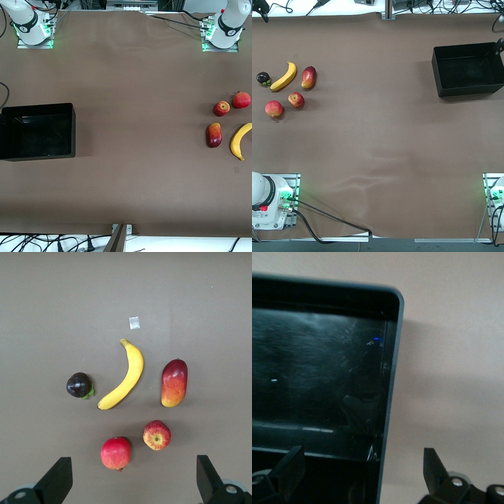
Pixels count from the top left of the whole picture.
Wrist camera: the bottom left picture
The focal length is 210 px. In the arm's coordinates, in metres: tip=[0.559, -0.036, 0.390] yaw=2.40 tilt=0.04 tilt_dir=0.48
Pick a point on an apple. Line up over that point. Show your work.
Apple: at (157, 435)
Going straight down, the gripper lands at: (147, 385)
Gap right in the picture ~ 0.024 m
Gap up in the picture ~ -0.114 m
Picture right, in the arm's axes = (cos(yaw), sin(yaw)) = (cos(2.40), sin(2.40)) = (-0.737, 0.675)
Picture up, in the arm's axes = (-sin(yaw), cos(yaw)) = (-0.675, -0.737)
Move = gap right * picture right + gap up * picture up = 0.024 * (-0.737, 0.675) + (-0.114) * (-0.675, -0.737) = (0.059, 0.100) m
Goal = tip + move = (0.559, -0.036) + (0.059, 0.100) = (0.618, 0.064) m
Distance to move = sqrt(0.059**2 + 0.100**2) = 0.116 m
Lined up already (within 0.02 m)? 0.116 >= 0.02, so no
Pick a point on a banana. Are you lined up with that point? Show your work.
Banana: at (133, 376)
Going straight down, the gripper lands at: (147, 385)
Gap right in the picture ~ -0.034 m
Gap up in the picture ~ 0.026 m
Picture right, in the arm's axes = (cos(yaw), sin(yaw)) = (cos(2.40), sin(2.40)) = (-0.737, 0.675)
Picture up, in the arm's axes = (-sin(yaw), cos(yaw)) = (-0.675, -0.737)
Move = gap right * picture right + gap up * picture up = -0.034 * (-0.737, 0.675) + 0.026 * (-0.675, -0.737) = (0.008, -0.042) m
Goal = tip + move = (0.559, -0.036) + (0.008, -0.042) = (0.567, -0.078) m
Distance to move = sqrt(0.008**2 + (-0.042)**2) = 0.043 m
Lined up (within 0.02 m)? 0.043 >= 0.02, so no
